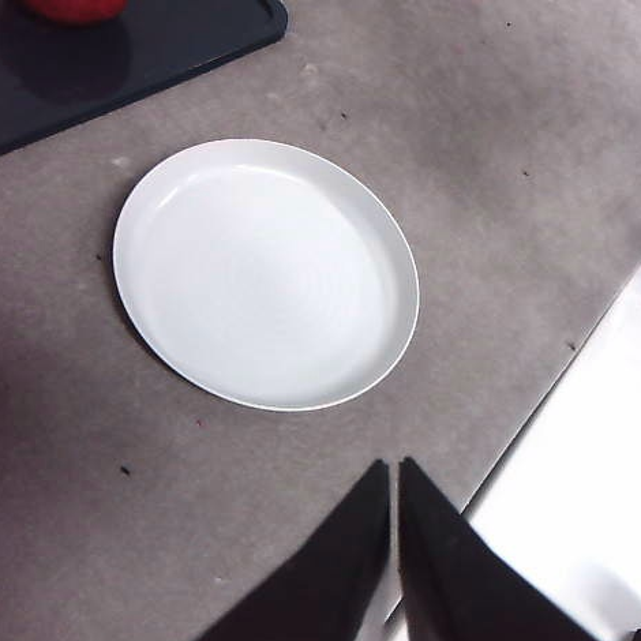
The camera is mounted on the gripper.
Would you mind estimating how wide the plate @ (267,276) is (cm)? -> 18.7
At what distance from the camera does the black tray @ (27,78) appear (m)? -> 0.376
